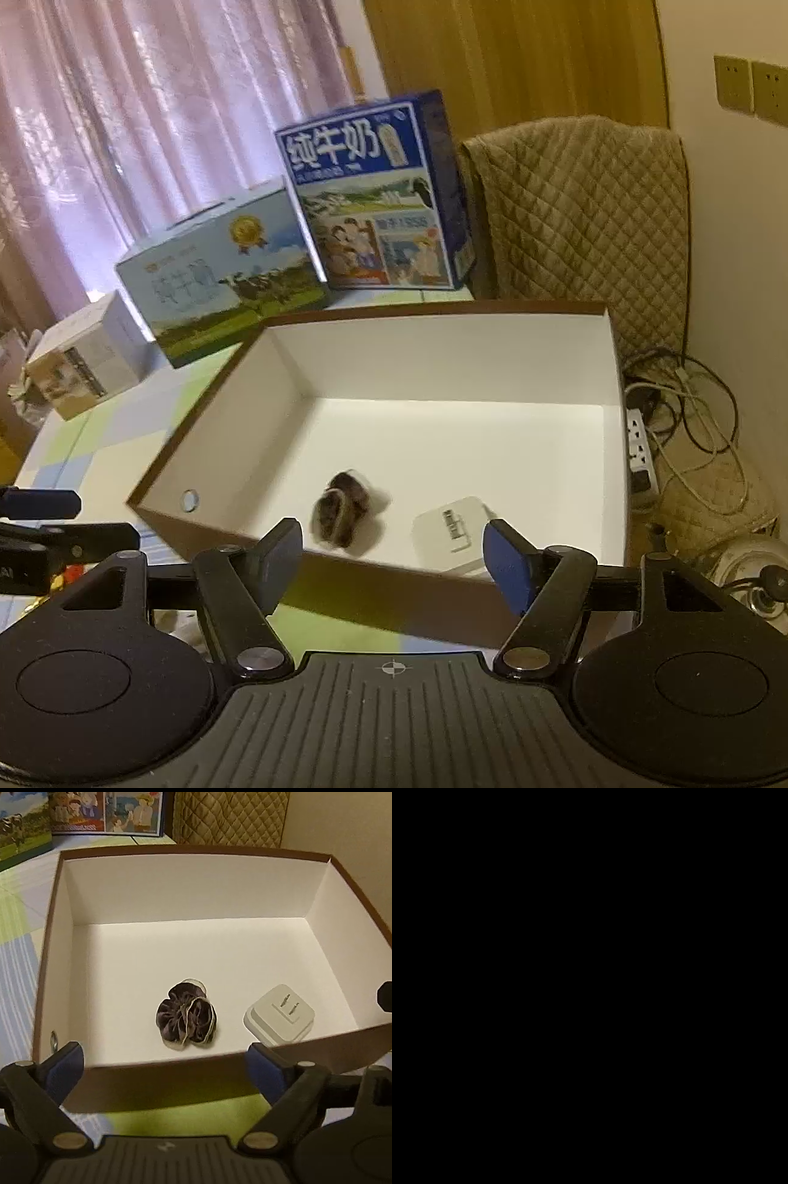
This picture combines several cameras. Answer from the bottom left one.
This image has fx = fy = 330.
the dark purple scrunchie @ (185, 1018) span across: 5.9cm.
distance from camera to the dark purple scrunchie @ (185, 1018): 31.6cm.
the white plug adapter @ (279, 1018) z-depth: 32.3cm.
